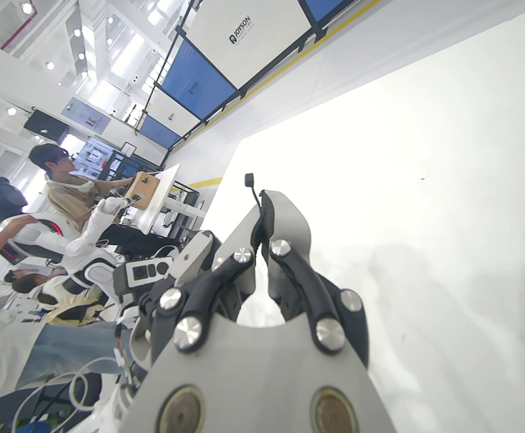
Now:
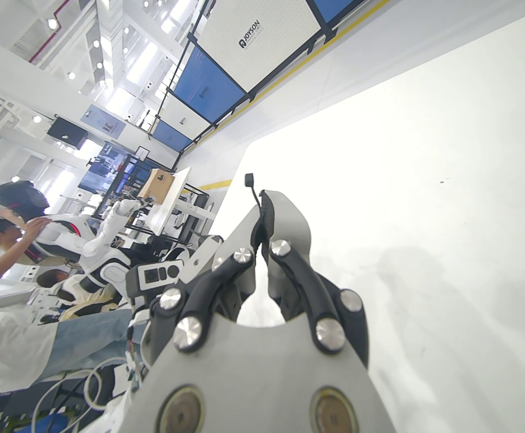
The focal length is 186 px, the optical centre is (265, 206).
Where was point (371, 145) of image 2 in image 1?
[358, 143]
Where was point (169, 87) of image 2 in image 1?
[156, 81]
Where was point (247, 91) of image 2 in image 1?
[237, 87]
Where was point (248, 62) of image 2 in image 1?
[238, 58]
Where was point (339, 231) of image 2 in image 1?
[327, 227]
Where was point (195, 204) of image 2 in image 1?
[185, 202]
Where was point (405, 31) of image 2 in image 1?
[392, 33]
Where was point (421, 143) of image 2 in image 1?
[403, 142]
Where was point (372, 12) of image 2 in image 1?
[361, 13]
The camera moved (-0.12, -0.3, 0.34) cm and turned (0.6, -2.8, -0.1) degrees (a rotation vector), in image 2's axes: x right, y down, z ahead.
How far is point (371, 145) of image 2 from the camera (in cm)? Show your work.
In image 1: (358, 143)
Lens distortion: small
Corrected for the turn = (358, 143) rotated by (-0.6, 2.8, 0.1) degrees = (369, 144)
Disparity in x = 369 - 371 = -2 px, too small to triangulate
Depth ≈ 30.7 cm
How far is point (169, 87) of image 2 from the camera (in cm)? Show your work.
In image 1: (156, 81)
Lens distortion: small
Corrected for the turn = (156, 81) rotated by (-0.6, 2.8, 0.1) degrees = (169, 87)
Disparity in x = 169 - 169 = 0 px, too small to triangulate
Depth ≈ 329.6 cm
